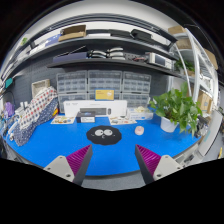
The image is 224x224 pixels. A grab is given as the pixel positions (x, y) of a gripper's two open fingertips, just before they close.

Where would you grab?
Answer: [[133, 130], [144, 132]]

